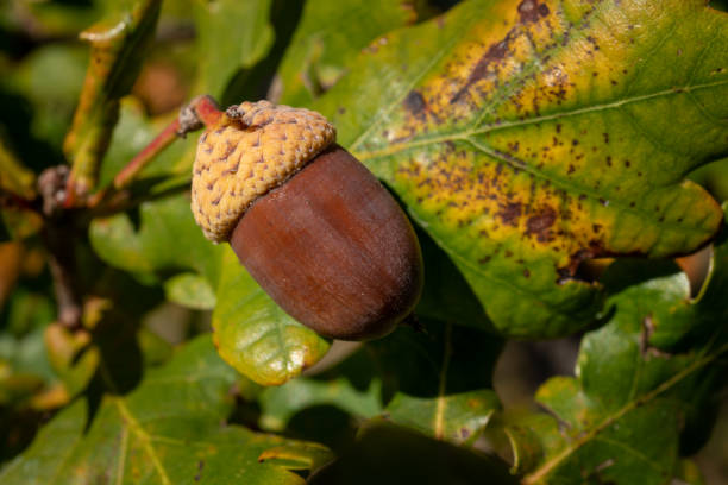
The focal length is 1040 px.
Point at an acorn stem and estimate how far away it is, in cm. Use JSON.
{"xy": [162, 140], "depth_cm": 11.7}
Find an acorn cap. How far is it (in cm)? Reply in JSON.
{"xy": [251, 159], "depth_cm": 10.1}
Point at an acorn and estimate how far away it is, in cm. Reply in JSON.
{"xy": [306, 220], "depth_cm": 9.9}
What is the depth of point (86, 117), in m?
0.117
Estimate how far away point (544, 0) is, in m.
0.107
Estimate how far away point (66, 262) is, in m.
0.132
